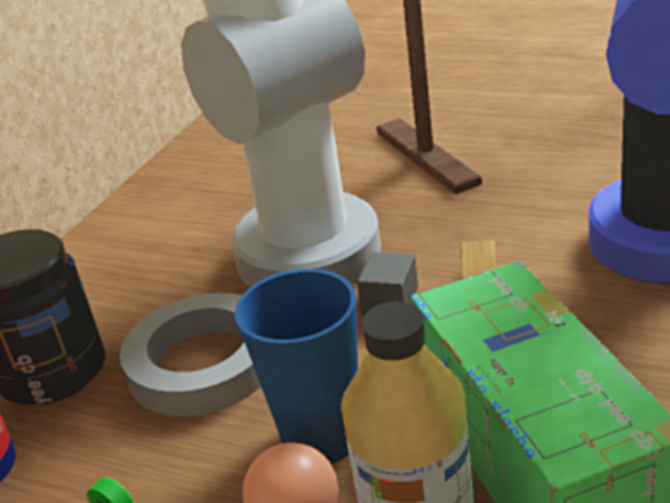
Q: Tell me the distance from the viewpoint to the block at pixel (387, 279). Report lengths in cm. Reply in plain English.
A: Maybe 73.1cm.
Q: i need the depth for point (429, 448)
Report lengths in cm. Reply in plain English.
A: Looks like 46.9cm.
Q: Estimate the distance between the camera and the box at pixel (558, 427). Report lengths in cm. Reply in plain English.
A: Estimated at 51.0cm.
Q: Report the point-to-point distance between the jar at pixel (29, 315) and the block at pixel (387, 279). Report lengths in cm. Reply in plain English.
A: Close to 26.0cm.
